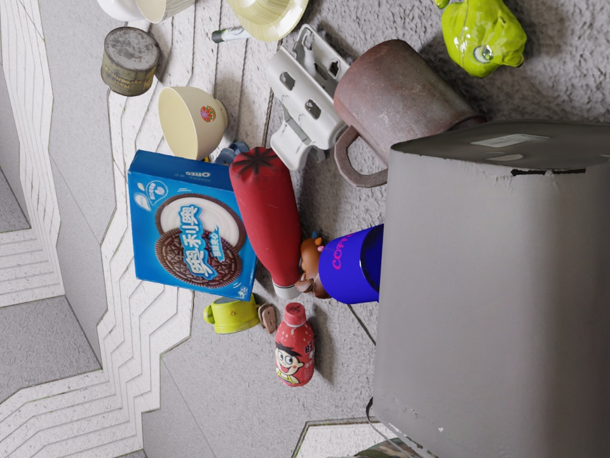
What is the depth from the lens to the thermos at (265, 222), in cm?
78.2
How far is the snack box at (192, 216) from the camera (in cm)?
89.1
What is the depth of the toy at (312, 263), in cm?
74.0
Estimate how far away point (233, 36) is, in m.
0.730
